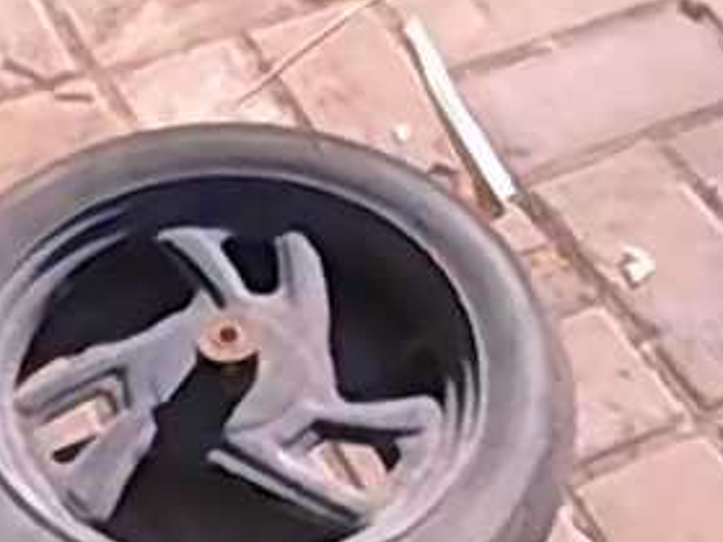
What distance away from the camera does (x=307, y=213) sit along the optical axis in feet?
3.20

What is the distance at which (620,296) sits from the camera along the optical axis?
101.6cm

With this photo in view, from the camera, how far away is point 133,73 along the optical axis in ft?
3.65

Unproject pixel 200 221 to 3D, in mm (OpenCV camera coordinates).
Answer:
(-93, -29, 967)

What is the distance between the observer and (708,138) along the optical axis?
1.11 metres

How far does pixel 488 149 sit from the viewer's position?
3.566 feet

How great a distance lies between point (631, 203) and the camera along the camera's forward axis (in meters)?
1.07

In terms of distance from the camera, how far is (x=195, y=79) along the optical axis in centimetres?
110.7

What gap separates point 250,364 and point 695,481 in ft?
0.85

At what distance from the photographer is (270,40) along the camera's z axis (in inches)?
44.84

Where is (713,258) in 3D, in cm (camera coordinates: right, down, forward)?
(21.8, -0.8, 104.3)

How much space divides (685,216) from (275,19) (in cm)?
31.3

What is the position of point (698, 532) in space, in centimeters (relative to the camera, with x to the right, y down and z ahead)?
(18.3, 14.2, 91.0)

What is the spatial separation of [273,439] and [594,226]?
294mm

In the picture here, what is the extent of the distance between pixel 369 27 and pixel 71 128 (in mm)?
218

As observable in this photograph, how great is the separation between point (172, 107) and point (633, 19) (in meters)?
0.34

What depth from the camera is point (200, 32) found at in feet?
3.74

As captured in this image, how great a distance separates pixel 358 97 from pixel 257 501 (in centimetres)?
34.6
